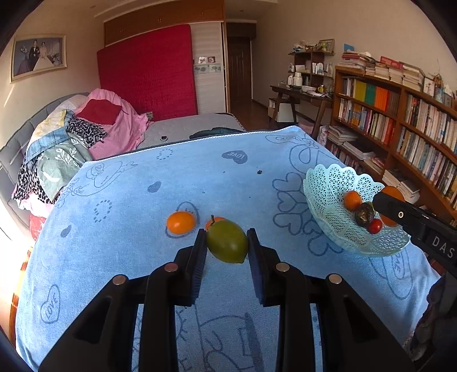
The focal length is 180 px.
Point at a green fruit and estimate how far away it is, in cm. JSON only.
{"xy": [226, 241], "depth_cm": 10.7}
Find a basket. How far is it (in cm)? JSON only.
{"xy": [322, 182], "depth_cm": 29.7}
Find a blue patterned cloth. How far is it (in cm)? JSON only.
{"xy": [128, 206], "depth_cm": 31.3}
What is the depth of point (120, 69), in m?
2.143
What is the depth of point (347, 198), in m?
0.269
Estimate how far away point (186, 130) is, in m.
1.683
